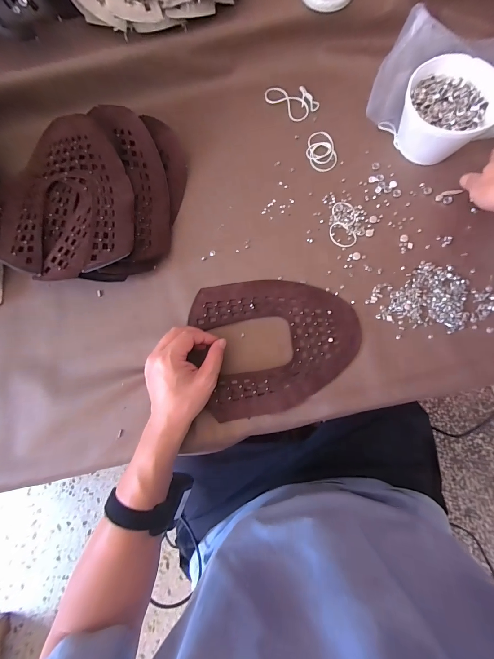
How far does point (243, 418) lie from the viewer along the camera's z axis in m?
0.404

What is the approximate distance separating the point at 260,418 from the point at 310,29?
2.059 feet

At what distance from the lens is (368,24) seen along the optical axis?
465 mm

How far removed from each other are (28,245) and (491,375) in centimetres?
67.2

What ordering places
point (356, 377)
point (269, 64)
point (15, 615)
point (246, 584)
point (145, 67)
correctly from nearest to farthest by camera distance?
point (246, 584) < point (356, 377) < point (145, 67) < point (269, 64) < point (15, 615)

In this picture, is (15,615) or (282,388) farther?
(15,615)

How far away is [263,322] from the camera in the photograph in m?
0.424

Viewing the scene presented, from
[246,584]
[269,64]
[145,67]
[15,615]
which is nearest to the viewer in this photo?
[246,584]

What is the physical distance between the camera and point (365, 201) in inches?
17.68

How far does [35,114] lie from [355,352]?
59.8 centimetres

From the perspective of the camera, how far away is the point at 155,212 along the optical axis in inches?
17.57

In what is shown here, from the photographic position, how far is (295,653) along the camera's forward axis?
0.748ft

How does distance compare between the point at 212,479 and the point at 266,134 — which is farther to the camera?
the point at 212,479

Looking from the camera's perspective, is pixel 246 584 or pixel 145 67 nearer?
pixel 246 584

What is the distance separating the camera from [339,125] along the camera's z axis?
1.559ft

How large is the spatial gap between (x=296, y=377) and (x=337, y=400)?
6.4 centimetres

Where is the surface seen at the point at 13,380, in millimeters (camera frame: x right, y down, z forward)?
(-337, 74, 424)

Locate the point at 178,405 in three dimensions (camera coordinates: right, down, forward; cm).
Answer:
(-8.4, 9.3, 35.6)

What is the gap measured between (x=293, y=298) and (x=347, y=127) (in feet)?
0.987

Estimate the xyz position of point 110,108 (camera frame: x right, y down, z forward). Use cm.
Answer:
(-20.0, -32.3, 42.9)

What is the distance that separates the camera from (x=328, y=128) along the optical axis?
1.556ft

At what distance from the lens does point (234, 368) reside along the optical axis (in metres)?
0.407

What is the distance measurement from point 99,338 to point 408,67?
0.616 metres
